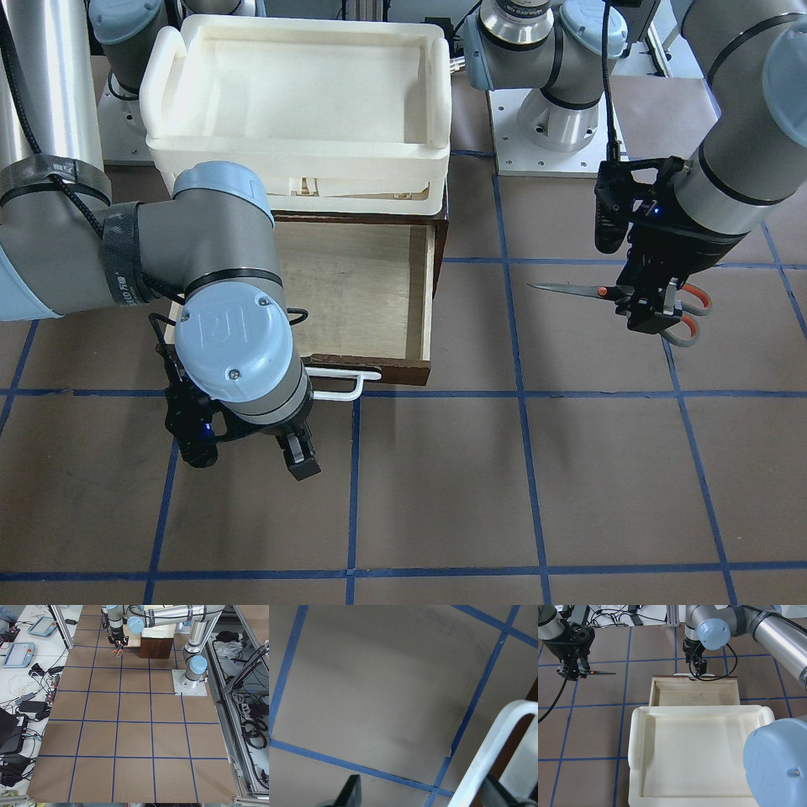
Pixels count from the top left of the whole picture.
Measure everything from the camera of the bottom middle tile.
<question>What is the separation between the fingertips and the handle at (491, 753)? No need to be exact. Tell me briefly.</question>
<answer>Something like 6 cm.</answer>
